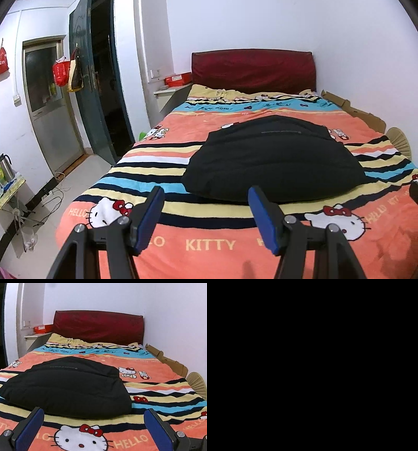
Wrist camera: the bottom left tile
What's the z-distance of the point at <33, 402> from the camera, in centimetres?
33.7 cm from the camera.
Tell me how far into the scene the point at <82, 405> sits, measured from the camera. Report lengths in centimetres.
I'd estimate 35.6 cm.
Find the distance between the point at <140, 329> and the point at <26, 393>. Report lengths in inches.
About 72.5 in apart.
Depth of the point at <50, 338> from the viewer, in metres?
Looks like 1.688 m.
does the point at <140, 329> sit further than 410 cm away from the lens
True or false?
false
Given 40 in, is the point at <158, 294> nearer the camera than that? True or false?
false
